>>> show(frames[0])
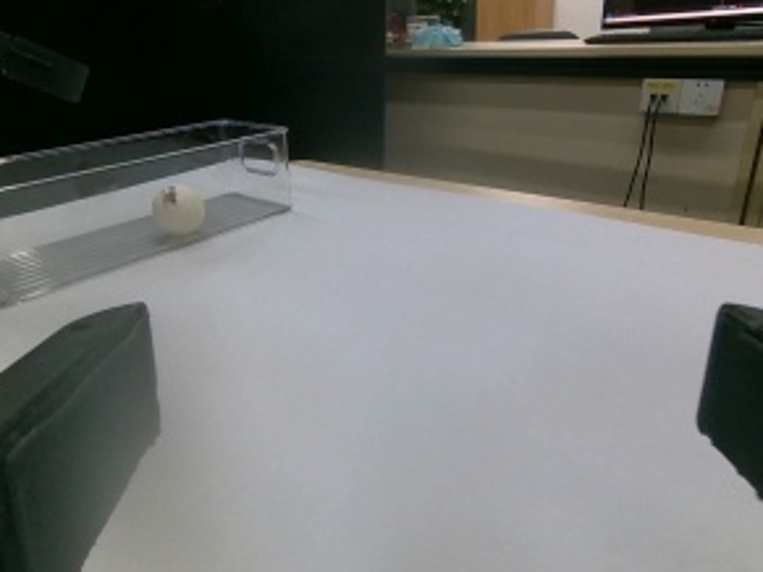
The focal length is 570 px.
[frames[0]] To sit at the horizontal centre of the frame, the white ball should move right.
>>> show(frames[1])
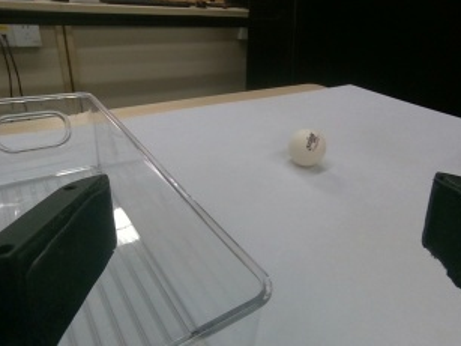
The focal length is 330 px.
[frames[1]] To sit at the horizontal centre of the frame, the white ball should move left.
